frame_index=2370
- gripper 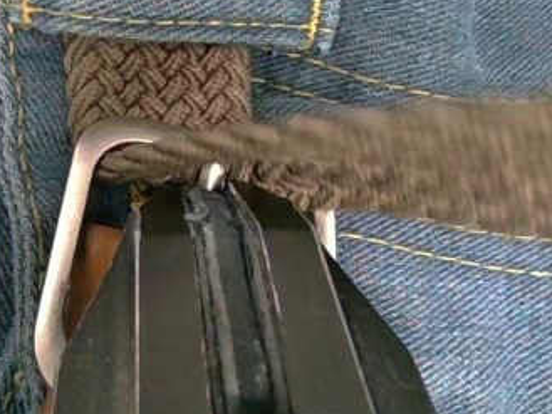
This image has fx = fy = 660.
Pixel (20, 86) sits 93 millimeters from the camera.
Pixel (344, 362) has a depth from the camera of 64 millimeters.
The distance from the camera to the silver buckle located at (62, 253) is 84 millimeters.
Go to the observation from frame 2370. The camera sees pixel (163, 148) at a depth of 88 millimeters.
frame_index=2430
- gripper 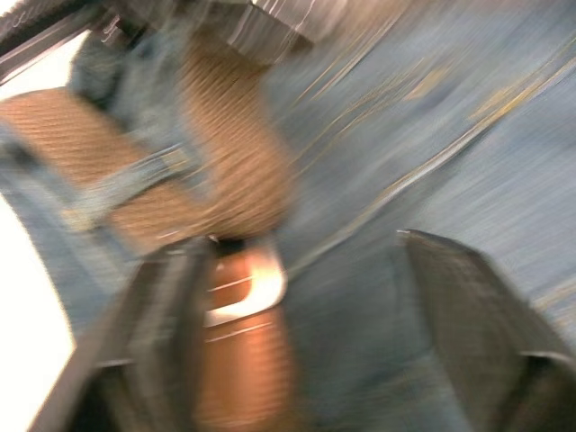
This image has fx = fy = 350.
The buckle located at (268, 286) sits 108 millimeters from the camera.
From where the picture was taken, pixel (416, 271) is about 92 millimeters away.
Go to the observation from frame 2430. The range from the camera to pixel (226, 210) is 99 millimeters.
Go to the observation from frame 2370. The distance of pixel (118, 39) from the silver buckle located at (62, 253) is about 32 millimeters.
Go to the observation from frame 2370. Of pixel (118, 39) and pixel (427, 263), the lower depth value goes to pixel (118, 39).
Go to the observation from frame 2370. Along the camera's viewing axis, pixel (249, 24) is 98 millimeters out.
